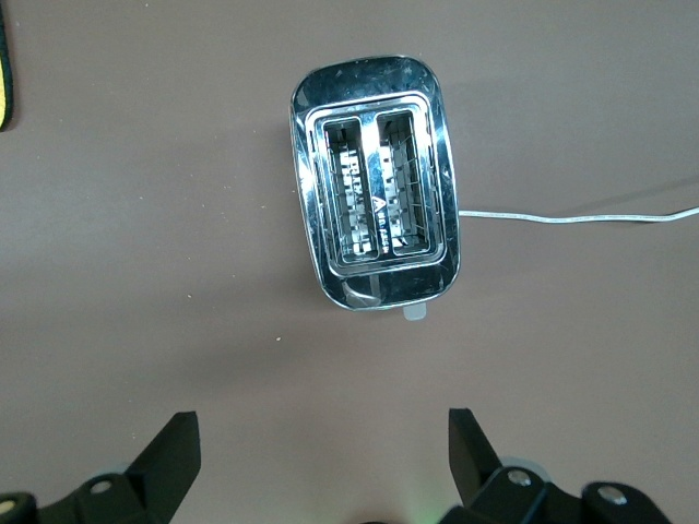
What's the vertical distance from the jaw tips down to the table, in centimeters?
44.7 centimetres

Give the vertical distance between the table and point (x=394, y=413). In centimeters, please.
0.0 centimetres

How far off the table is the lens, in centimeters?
60.0 centimetres

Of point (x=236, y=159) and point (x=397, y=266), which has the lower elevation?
Point (x=236, y=159)

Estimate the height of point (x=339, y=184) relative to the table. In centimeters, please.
16.9 centimetres

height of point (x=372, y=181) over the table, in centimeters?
17.3 centimetres

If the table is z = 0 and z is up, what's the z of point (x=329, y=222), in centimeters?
17.6 centimetres

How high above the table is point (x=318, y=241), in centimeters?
17.5 centimetres

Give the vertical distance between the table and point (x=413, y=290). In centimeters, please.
17.6 centimetres

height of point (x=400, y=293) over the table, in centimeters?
17.5 centimetres

